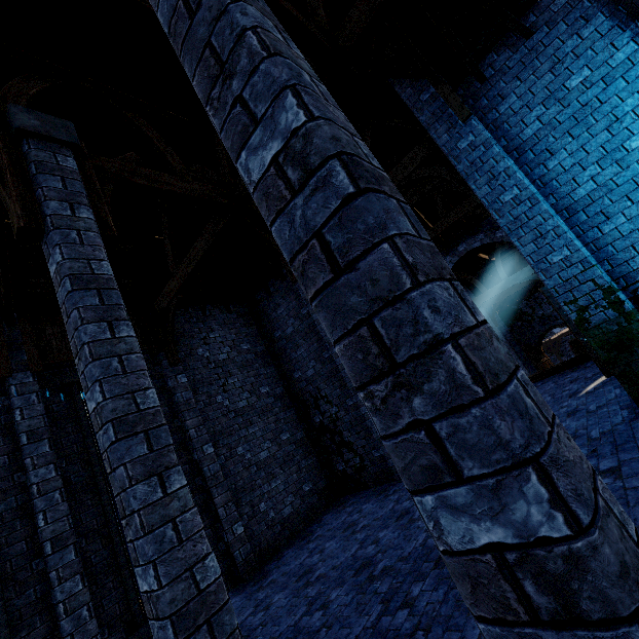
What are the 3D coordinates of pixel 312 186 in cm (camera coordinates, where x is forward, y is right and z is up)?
(131, -3, 53)

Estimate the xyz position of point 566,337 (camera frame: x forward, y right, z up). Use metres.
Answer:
(38.80, 29.07, -2.12)

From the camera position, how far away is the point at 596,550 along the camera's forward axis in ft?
2.90

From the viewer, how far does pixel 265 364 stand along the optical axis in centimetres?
1100

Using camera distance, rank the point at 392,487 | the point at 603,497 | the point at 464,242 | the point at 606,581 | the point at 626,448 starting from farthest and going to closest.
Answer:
1. the point at 464,242
2. the point at 392,487
3. the point at 626,448
4. the point at 603,497
5. the point at 606,581

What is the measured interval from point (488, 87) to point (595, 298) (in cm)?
471

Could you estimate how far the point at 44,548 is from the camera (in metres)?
5.56

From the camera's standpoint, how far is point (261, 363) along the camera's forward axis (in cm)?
1090

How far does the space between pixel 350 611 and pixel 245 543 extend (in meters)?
4.19

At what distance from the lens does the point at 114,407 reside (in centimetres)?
306

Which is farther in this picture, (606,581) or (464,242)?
(464,242)

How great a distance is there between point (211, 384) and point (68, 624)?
510cm

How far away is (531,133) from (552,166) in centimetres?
80

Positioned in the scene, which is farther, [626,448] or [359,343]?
[626,448]

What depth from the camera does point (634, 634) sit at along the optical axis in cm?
83

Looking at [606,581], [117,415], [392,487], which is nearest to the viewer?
[606,581]

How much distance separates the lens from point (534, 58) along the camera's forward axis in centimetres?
625

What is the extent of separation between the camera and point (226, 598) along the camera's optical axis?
285 centimetres

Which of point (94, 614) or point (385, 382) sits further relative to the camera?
point (94, 614)

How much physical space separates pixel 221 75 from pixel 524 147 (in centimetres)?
701

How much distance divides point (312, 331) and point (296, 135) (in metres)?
8.98

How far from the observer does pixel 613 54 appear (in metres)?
5.59

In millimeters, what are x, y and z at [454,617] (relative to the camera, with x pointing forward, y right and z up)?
(3343, 1364, -3015)
